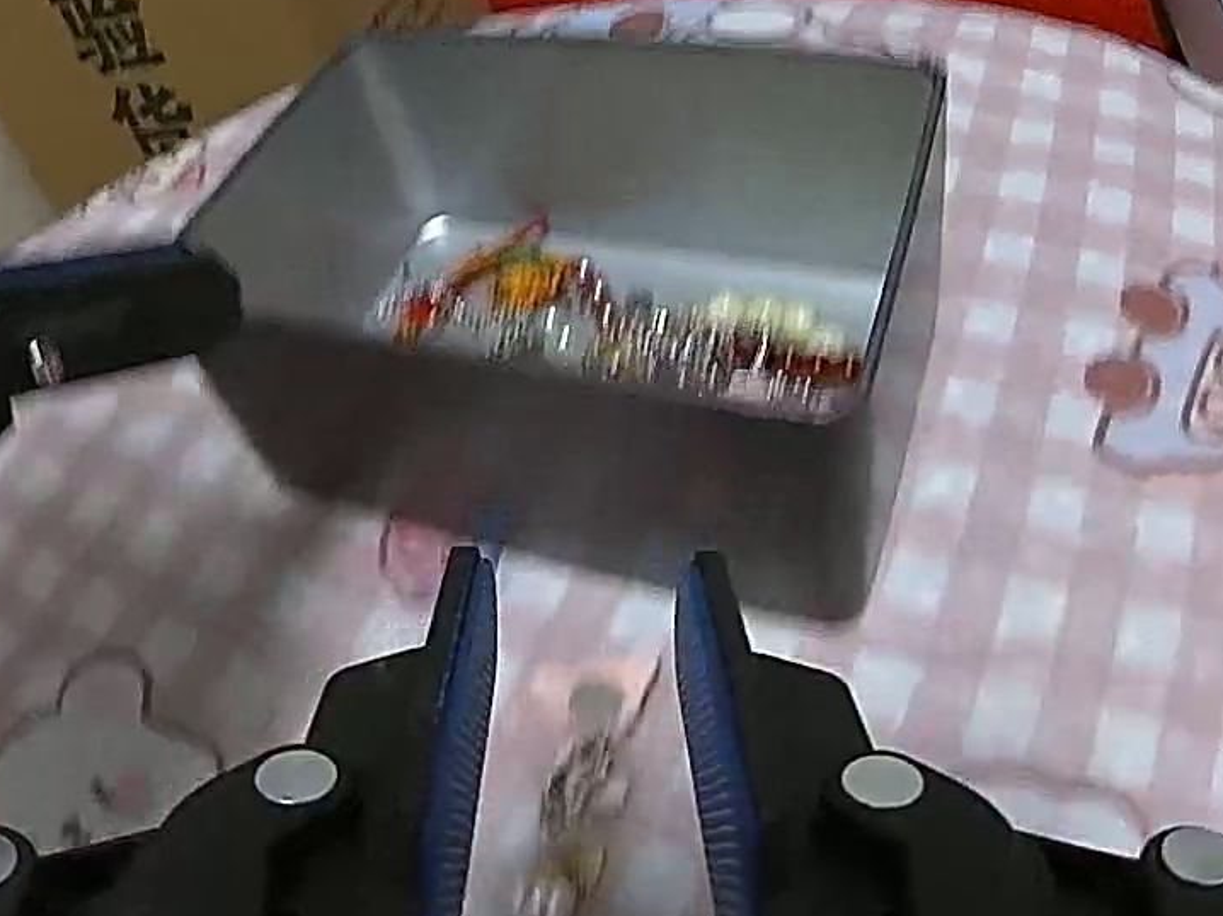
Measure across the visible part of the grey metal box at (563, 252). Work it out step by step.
True size ≈ 11.2 cm
Endpoints: (526, 549), (590, 37)
Size in the image = sqrt((590 - 526)^2 + (549 - 37)^2) = 516 px
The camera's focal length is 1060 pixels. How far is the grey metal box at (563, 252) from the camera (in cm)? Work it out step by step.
Depth = focal length * true size / size in the image = 1060 * 11.2 / 516 = 23.0 cm
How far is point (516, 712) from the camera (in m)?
0.191
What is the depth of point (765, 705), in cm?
9.0
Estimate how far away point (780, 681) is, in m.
0.094
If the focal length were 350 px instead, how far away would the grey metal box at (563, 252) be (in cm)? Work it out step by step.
Depth = focal length * true size / size in the image = 350 * 11.2 / 516 = 7.6 cm
